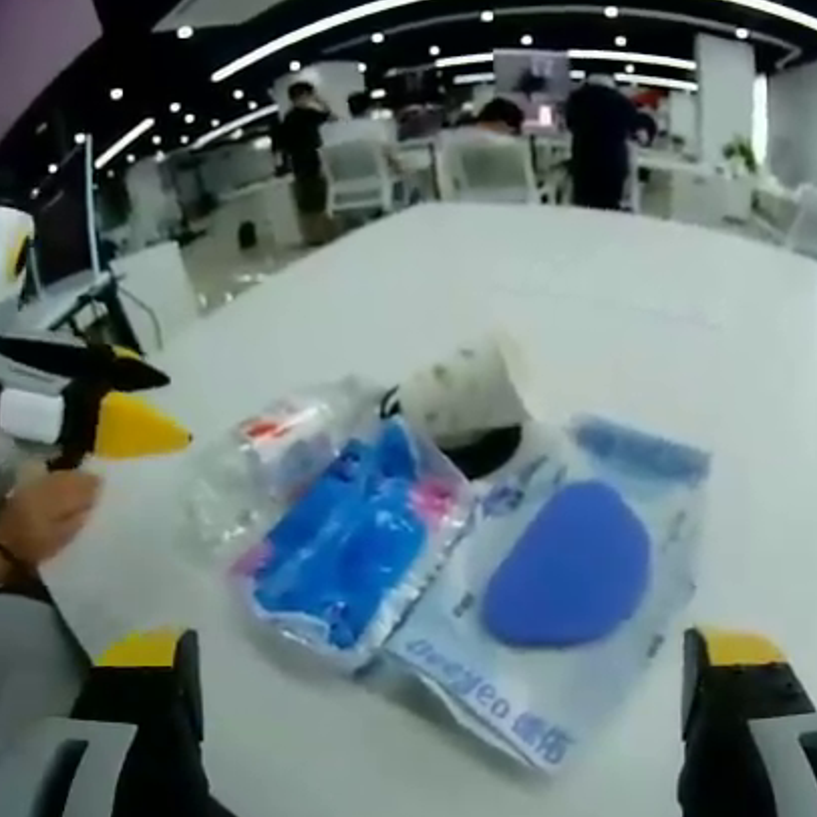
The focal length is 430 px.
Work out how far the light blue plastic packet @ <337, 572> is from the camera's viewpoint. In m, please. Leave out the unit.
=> 0.217
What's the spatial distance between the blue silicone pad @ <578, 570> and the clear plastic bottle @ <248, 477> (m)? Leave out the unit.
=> 0.245
